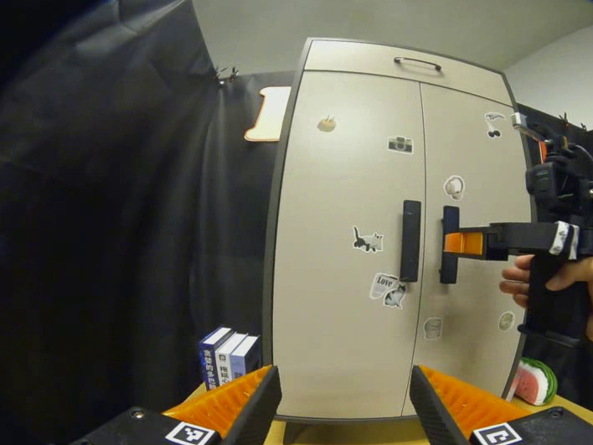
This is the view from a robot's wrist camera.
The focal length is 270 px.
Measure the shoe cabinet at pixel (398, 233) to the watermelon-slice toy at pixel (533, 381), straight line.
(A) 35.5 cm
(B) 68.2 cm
B
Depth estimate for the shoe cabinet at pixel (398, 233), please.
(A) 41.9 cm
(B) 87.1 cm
A
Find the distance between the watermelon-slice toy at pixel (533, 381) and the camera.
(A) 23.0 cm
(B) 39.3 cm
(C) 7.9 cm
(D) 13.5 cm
B
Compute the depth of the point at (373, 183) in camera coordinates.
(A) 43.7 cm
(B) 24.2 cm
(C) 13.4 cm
A
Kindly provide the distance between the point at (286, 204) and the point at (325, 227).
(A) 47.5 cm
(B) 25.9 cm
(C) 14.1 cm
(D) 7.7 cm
D
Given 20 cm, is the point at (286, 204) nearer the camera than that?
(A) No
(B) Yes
A
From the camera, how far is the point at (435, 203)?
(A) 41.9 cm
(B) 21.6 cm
A
